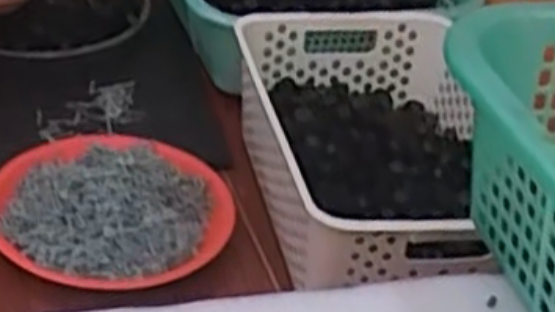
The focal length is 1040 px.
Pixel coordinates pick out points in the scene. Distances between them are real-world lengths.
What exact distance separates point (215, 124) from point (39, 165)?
0.20m

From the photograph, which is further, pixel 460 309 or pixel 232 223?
pixel 232 223

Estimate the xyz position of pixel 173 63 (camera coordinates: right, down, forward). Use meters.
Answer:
(-0.102, -0.091, 1.026)

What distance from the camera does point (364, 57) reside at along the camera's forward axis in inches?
39.38

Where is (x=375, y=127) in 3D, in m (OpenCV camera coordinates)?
(0.080, -0.023, 0.874)

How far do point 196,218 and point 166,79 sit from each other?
21.9 centimetres

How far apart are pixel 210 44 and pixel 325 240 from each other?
1.072 feet

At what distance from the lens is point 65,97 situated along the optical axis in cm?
98.9

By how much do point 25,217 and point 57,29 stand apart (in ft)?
0.94

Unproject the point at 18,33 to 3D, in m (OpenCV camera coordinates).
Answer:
(-0.245, -0.116, 0.977)

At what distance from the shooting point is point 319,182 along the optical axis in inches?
32.41

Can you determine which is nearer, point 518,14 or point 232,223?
point 518,14

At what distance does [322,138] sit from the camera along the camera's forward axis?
0.85m

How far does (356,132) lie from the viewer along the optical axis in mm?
865

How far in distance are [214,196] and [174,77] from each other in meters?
0.20

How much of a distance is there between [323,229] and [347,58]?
313mm

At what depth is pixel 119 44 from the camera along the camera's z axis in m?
1.03

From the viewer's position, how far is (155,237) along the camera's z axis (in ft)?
2.62

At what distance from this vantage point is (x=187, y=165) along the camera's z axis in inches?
34.41

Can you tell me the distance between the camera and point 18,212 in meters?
0.80
